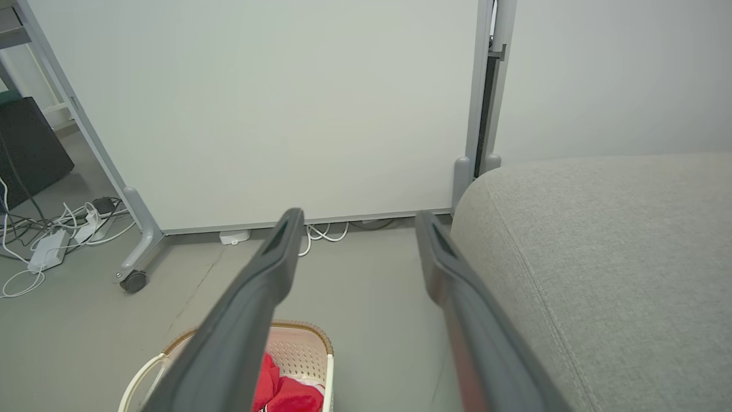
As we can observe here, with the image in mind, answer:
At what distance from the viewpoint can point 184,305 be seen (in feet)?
2.391

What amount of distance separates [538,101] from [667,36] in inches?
11.24

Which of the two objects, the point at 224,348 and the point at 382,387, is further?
the point at 382,387

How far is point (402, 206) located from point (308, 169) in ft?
0.960

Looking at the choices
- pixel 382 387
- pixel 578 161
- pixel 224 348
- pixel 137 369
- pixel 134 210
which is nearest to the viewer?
pixel 224 348

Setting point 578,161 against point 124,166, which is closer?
point 578,161

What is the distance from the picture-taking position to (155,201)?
0.829 m

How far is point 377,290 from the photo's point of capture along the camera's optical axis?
0.716 meters

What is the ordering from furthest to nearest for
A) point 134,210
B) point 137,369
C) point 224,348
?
point 134,210
point 137,369
point 224,348

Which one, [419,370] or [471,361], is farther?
[419,370]

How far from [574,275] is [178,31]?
808 mm

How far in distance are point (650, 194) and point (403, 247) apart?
57.0 cm

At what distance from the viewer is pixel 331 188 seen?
802mm

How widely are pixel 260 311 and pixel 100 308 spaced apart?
100.8 centimetres

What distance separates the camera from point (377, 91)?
65.3 cm

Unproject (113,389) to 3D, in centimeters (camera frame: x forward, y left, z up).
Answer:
(56.1, 53.1, -38.8)

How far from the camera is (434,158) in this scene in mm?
750

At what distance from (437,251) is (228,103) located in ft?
2.394

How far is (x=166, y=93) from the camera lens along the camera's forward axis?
654mm

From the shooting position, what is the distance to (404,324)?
0.634m

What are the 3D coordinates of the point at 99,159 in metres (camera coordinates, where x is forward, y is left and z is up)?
(0.751, 0.743, 0.129)

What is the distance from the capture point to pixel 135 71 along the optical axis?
625mm

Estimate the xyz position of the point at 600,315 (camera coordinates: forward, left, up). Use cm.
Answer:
(23.4, -19.8, -9.2)
